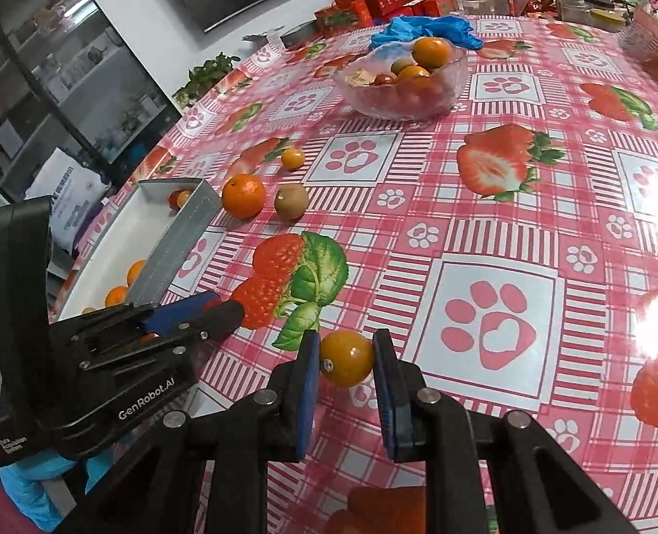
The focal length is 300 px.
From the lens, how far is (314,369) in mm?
94

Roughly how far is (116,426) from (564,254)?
22.8 cm

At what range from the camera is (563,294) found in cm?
11.9

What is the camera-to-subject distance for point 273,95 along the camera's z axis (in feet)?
1.411

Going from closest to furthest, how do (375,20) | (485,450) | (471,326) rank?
(485,450)
(471,326)
(375,20)

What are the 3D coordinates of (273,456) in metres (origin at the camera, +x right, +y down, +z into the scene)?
(-0.014, 0.047, 0.064)

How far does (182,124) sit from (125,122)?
46.54 inches

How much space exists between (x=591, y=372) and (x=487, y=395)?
0.178 feet

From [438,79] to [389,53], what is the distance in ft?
0.389

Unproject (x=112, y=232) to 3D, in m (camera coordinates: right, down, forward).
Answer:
(-0.322, -0.049, 0.361)

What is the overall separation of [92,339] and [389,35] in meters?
0.523

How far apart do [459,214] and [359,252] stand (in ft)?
0.220

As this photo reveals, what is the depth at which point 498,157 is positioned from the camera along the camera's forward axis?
0.592 feet

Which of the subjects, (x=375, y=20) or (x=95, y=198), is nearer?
(x=95, y=198)

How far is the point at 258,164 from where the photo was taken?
1.005 ft

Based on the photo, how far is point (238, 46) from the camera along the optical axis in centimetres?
159.2

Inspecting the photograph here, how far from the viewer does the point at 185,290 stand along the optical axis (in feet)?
0.800

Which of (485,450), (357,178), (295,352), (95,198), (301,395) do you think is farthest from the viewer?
(95,198)

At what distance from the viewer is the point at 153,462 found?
5.1 cm

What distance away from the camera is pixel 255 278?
8.42 inches

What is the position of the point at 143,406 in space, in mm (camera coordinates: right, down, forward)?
(-77, 57, 98)

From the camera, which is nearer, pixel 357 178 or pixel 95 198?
pixel 357 178
